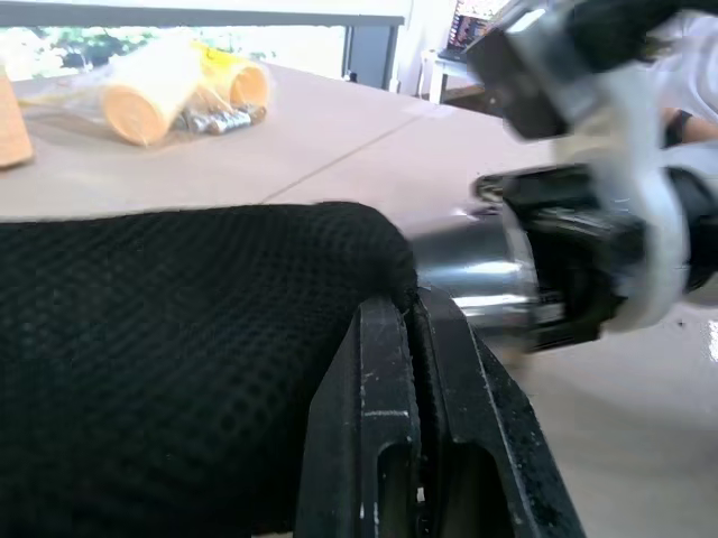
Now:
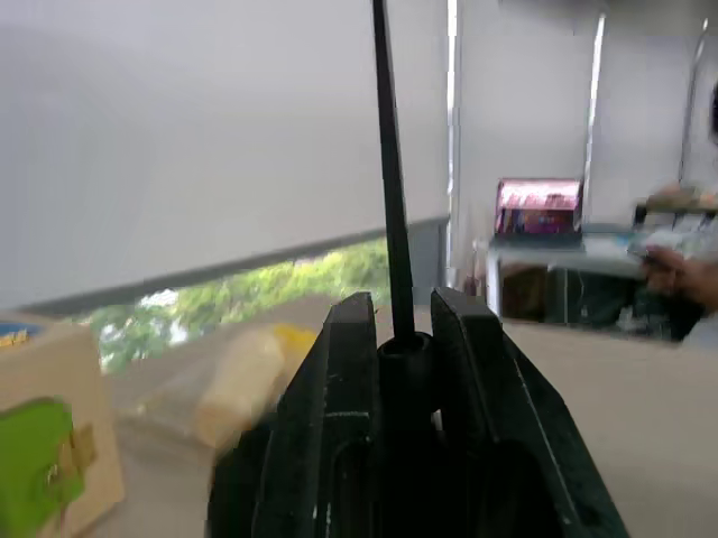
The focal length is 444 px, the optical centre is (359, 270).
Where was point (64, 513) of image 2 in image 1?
out of view
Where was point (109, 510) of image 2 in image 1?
[17, 163]
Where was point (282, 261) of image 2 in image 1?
[212, 26]
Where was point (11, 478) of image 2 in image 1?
out of view
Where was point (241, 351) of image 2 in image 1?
[156, 52]
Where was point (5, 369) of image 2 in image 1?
out of view
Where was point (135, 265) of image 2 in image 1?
out of view
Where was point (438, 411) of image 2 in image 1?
on the gripper
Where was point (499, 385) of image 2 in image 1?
on the gripper
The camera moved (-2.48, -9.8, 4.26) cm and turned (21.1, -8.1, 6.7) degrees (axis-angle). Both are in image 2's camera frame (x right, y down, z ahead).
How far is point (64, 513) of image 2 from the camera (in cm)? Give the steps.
Same point in image 1: out of view, so can't triangulate
Estimated depth ~ 27.3 cm
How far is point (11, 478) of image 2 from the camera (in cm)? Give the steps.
Same point in image 1: out of view, so can't triangulate
Estimated depth ~ 24.0 cm
